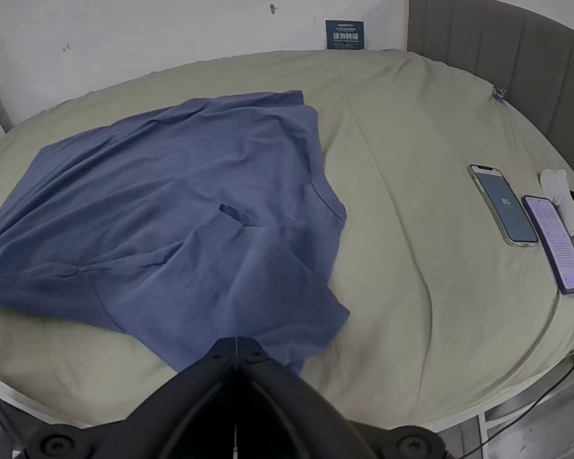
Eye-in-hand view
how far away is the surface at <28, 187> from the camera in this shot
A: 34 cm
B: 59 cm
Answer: A
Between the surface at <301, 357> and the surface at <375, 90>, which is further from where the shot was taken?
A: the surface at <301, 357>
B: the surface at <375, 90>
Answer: B
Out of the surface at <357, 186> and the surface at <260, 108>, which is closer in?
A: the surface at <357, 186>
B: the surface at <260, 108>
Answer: A
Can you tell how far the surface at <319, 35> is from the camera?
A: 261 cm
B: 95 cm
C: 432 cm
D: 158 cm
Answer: B
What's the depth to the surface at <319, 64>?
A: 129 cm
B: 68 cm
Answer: B
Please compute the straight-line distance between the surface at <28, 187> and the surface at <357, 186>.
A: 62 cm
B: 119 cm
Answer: A
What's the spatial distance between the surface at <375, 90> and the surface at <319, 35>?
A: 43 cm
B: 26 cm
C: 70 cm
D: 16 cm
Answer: C
